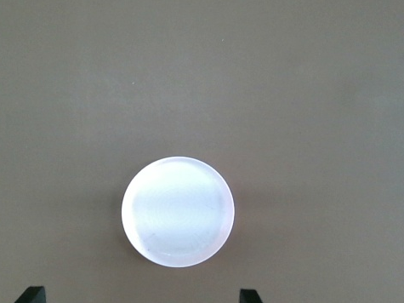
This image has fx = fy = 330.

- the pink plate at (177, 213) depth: 549 mm
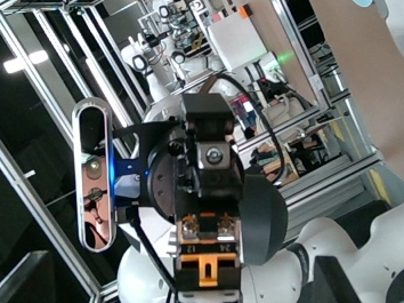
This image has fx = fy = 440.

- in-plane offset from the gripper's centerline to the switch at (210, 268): 8 mm to the right, then 76 mm down
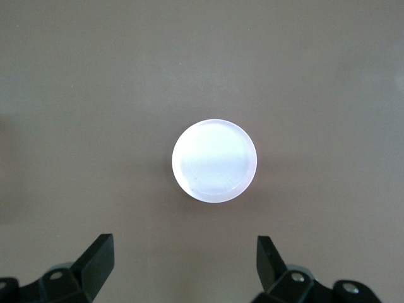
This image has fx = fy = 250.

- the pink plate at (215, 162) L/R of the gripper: Right
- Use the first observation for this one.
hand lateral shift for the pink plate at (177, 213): 33 mm to the right
